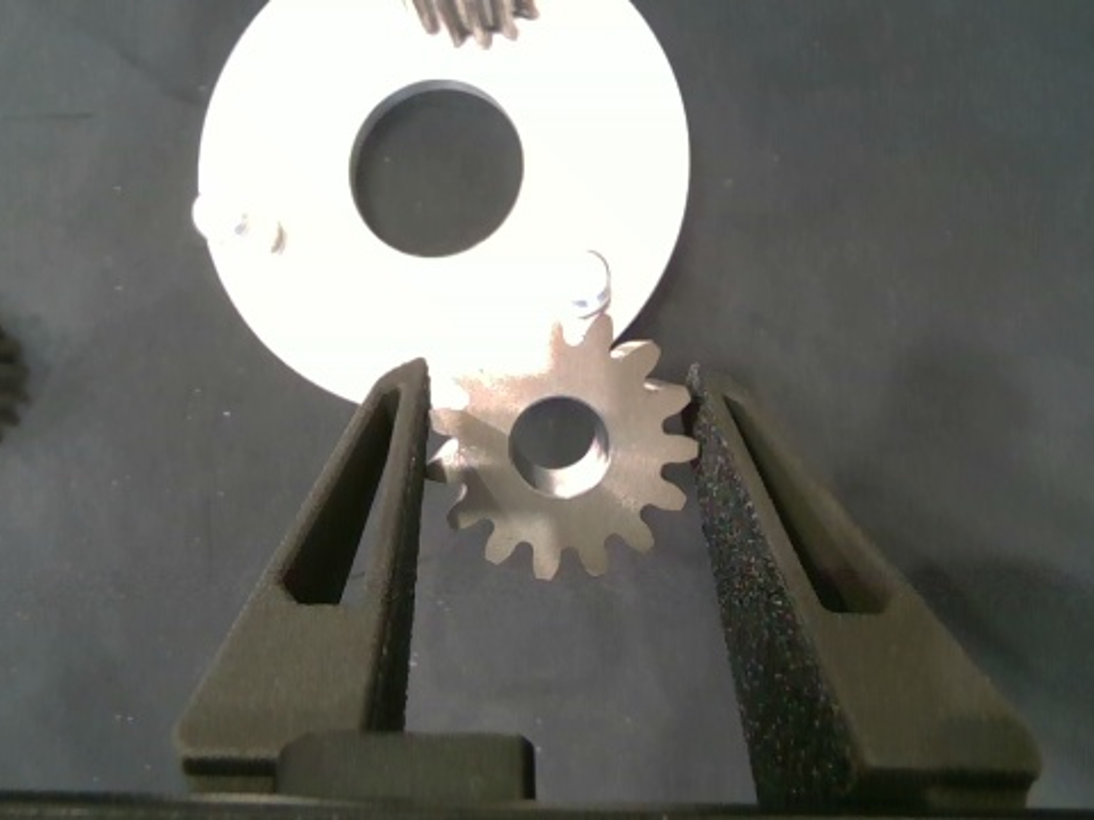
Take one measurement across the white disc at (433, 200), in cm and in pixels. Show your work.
Actual size ≈ 13.5 cm
Edges: (201, 200), (684, 200)
Apparent size = 684 - 201 = 483 px
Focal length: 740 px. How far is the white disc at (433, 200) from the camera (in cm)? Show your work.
Distance from the camera = focal length × actual size / apparent size = 740 × 13.5 / 483 = 20.7 cm
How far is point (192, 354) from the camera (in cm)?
21.9
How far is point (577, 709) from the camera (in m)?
0.208
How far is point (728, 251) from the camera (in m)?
0.204
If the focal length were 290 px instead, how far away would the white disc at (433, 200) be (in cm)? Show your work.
Distance from the camera = focal length × actual size / apparent size = 290 × 13.5 / 483 = 8.1 cm
